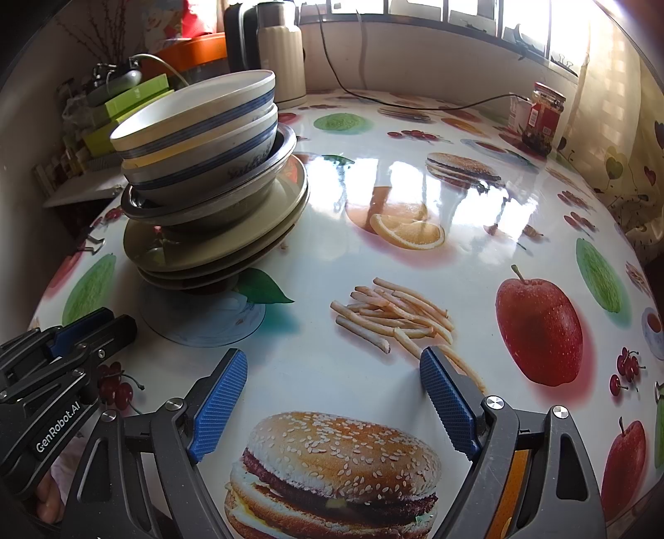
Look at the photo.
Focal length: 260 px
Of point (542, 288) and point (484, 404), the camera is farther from point (542, 288).
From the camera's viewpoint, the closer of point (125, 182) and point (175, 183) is point (175, 183).
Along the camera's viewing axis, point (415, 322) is 131 millimetres out.
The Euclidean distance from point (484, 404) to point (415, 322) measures 68 millimetres.
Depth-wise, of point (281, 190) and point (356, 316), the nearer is point (356, 316).
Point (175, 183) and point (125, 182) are 346 millimetres apart.
